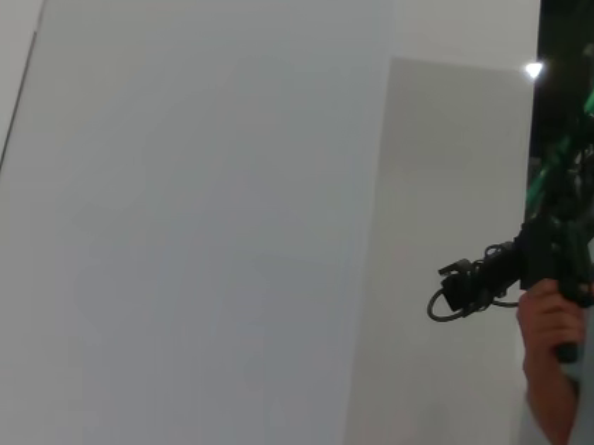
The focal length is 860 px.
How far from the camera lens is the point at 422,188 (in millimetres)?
1813

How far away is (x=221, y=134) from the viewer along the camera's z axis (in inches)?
34.95

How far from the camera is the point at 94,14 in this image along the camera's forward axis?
0.88 meters

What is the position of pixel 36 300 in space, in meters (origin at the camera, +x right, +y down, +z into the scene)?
(-0.246, 0.074, 0.824)

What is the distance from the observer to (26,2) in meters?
0.84

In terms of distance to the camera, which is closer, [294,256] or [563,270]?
[294,256]

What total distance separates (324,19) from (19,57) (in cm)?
32.0

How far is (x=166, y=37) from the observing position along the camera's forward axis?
2.941 feet

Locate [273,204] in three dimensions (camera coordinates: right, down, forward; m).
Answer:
(-0.024, -0.019, 0.885)

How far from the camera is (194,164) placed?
876mm

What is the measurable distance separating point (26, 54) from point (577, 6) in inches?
189.63

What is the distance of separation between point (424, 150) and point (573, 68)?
419.6cm

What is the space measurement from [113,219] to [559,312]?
56.3cm

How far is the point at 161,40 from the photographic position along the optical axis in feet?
2.94

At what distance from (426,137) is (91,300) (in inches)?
45.43

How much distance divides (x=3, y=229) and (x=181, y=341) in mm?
199

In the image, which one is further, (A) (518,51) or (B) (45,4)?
(A) (518,51)

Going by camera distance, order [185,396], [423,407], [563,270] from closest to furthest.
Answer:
[185,396] < [563,270] < [423,407]

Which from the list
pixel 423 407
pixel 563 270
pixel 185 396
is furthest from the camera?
pixel 423 407

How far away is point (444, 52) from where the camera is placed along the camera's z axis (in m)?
1.92

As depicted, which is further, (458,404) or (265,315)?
(458,404)

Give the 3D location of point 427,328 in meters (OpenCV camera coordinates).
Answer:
(0.263, 0.214, 1.727)

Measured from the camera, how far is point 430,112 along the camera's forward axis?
6.141ft
